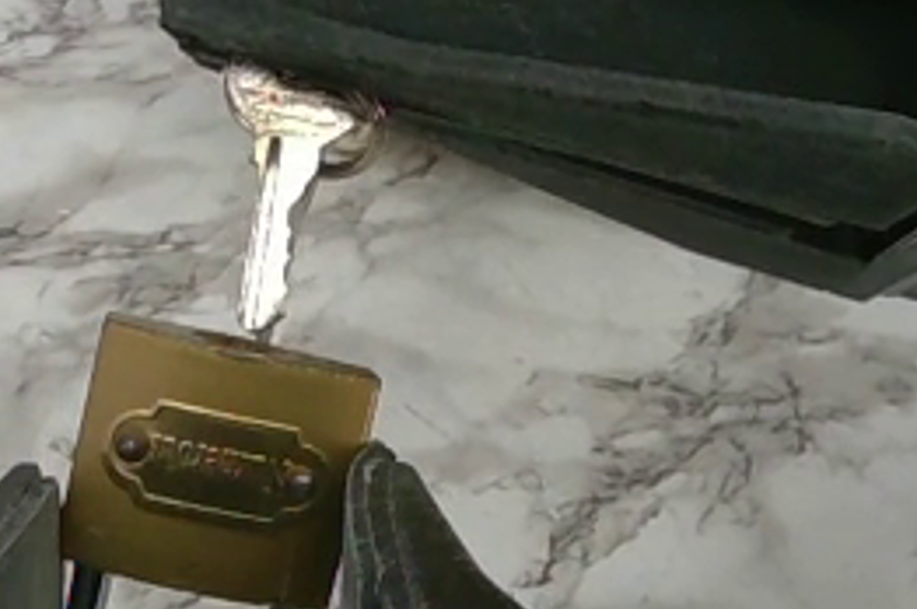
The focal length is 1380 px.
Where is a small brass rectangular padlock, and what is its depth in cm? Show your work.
Location: (222, 446)
Edges: (189, 590), (246, 341)
Size in the image = sqrt((246 - 189)^2 + (590 - 341)^2) = 255 px
True size: about 2.6 cm
Distance = focal length * true size / size in the image = 1380 * 2.6 / 255 = 14.1 cm
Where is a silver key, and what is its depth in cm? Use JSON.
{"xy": [306, 131], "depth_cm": 15.1}
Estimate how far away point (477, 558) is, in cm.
38.0
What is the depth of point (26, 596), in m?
0.120
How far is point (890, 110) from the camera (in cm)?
13.0
